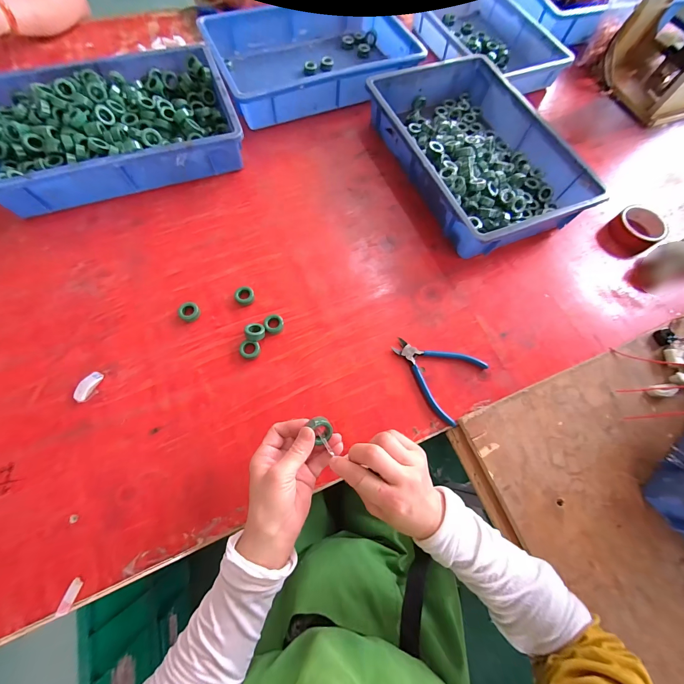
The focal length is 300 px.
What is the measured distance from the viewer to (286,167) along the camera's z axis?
0.614 m

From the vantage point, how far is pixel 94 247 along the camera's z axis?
527 mm

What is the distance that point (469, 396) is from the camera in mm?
474

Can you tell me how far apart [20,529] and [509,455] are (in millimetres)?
647

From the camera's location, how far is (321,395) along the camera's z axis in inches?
17.87

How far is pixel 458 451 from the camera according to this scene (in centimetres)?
45.5

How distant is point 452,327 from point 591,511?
1.044 ft

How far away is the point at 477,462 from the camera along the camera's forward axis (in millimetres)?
439

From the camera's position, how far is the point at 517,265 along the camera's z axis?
56.2 centimetres

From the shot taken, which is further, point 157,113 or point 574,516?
point 157,113

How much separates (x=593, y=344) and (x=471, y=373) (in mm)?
220

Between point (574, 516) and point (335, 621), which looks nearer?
point (335, 621)

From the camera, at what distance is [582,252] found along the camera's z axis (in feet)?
1.957

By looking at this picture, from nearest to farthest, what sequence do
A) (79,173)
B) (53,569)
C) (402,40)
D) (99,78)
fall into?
(53,569) < (79,173) < (99,78) < (402,40)

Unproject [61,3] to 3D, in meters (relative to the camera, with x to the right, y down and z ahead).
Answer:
(-0.661, -0.798, 0.713)

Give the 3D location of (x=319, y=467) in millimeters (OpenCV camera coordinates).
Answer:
(-27, 147, 352)

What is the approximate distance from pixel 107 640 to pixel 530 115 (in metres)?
1.342

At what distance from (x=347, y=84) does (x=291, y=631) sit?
957 mm

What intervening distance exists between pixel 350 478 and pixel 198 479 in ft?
0.773

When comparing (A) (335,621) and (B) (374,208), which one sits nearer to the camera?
(A) (335,621)

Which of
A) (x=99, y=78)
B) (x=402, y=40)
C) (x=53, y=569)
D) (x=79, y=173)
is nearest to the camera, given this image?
(x=53, y=569)

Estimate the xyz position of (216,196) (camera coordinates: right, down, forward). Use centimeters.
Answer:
(-24.3, -28.2, 58.4)

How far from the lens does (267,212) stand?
1.858 feet
